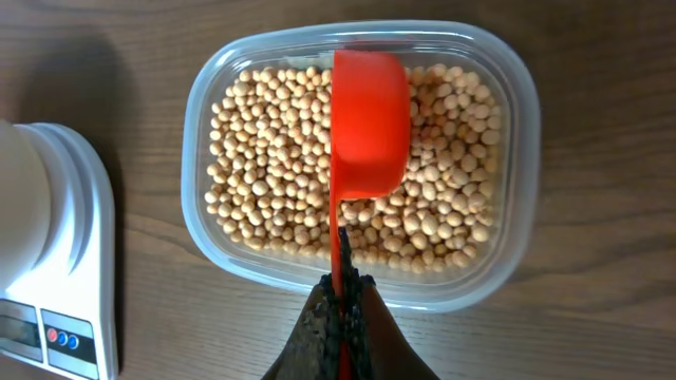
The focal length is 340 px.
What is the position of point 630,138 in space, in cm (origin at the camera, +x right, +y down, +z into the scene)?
(14.8, -2.5, 17.0)

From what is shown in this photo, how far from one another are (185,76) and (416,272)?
22.7cm

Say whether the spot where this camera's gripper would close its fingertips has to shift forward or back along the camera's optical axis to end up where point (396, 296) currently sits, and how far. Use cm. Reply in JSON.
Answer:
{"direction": "forward", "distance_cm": 5.1}

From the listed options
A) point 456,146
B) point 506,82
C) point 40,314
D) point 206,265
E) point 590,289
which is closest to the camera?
point 506,82

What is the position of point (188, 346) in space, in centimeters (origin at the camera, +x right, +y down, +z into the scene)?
(-11.6, 12.6, 27.0)

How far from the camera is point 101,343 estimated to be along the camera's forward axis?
0.911 feet

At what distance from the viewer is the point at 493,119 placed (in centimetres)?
13.9

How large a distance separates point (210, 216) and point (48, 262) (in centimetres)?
19.3

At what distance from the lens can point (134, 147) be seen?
286 mm

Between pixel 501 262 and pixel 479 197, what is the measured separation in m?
0.029

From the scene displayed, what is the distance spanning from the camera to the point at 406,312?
0.690ft

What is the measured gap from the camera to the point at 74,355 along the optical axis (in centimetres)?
29.2

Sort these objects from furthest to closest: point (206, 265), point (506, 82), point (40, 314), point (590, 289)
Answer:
point (40, 314)
point (206, 265)
point (590, 289)
point (506, 82)

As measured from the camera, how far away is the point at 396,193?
165 millimetres

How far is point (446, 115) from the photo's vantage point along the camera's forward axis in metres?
0.155

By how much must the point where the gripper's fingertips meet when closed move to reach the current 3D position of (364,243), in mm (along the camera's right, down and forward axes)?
(15, -7, 75)

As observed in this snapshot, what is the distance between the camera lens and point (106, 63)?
0.295 metres

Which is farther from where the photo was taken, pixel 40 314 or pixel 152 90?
pixel 40 314

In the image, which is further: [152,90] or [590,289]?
[152,90]

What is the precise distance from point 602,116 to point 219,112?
19.7cm

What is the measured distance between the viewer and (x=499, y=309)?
0.192 m

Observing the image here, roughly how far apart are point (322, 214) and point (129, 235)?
8.12 inches

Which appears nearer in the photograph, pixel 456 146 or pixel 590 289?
pixel 456 146

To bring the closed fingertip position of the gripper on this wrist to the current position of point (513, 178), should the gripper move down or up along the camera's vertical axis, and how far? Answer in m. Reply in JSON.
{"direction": "up", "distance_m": 0.038}

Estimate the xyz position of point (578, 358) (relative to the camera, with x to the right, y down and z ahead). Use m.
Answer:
(0.129, 0.090, 0.179)

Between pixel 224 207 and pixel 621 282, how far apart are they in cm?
20.6

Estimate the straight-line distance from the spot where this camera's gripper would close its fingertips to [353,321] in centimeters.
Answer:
2.5
